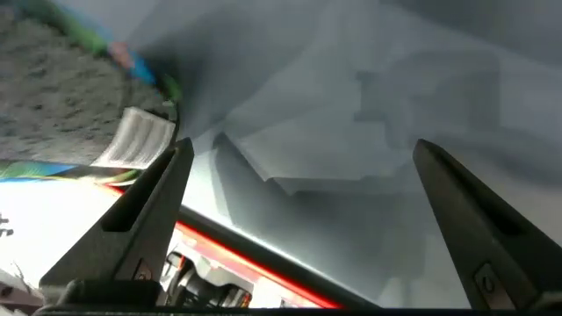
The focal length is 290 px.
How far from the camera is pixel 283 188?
0.448 ft

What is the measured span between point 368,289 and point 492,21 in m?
0.14

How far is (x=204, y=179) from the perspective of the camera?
14.3 centimetres

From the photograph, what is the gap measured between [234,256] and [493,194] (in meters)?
0.11

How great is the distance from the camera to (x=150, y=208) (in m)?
0.09

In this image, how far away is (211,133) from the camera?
143 millimetres

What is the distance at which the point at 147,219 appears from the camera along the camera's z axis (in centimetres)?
8.3

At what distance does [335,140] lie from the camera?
13.6cm

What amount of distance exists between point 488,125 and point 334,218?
0.08 m

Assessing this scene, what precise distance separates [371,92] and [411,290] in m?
0.09

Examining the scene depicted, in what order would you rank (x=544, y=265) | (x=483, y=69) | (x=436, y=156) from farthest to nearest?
1. (x=483, y=69)
2. (x=436, y=156)
3. (x=544, y=265)

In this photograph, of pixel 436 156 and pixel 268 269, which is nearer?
pixel 436 156

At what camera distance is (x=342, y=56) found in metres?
0.14

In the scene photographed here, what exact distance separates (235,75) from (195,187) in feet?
0.20

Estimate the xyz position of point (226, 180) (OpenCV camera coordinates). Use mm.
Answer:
(-26, 11, 141)

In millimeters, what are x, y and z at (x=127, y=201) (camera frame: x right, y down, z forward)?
(-46, 13, 87)

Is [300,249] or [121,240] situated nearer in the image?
[121,240]

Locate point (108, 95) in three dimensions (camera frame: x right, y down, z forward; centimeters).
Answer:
(-5.8, -2.2, 9.8)

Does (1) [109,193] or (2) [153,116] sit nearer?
(2) [153,116]

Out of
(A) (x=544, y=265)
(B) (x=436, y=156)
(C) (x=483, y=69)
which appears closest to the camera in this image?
(A) (x=544, y=265)

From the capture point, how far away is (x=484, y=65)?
0.431 ft

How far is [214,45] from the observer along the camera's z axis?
0.484 ft

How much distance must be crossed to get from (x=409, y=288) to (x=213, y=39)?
0.15m
